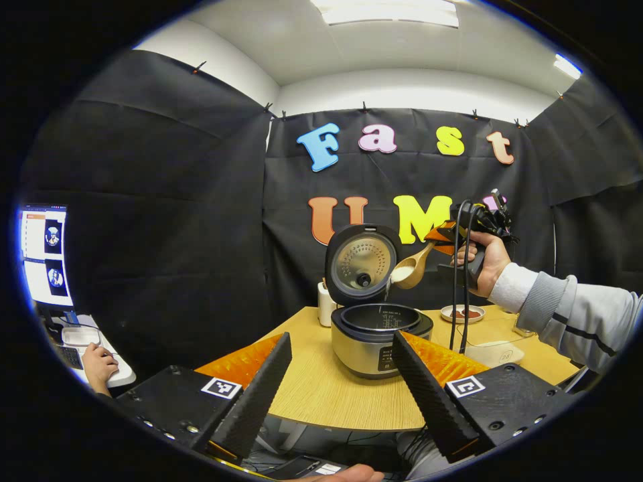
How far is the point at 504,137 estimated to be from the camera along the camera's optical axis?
0.873m

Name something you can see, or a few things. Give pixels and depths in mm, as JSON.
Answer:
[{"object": "wooden spoon", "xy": [414, 270], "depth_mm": 439}, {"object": "open rice cooker", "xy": [380, 331], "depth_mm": 388}]

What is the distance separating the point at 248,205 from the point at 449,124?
1.353 m

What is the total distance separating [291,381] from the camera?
0.392m

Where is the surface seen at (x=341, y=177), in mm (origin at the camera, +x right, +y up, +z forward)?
(109, 409, 1163)

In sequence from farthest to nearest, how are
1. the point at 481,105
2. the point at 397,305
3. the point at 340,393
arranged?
1. the point at 481,105
2. the point at 397,305
3. the point at 340,393

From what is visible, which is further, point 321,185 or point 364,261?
point 321,185

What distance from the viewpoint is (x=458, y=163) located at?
100.2 cm

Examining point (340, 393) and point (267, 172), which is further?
point (267, 172)

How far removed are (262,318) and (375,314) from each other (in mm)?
776

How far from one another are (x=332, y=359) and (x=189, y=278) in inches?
27.24

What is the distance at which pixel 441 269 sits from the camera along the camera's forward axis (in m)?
0.297

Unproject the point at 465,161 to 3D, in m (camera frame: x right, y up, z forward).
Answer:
(0.853, 0.564, 0.989)

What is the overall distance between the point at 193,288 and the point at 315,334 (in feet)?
1.882

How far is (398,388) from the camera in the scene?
0.333 m

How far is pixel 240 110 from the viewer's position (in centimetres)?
95.8

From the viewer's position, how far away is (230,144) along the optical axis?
3.121 feet

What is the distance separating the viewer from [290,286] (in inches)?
45.56
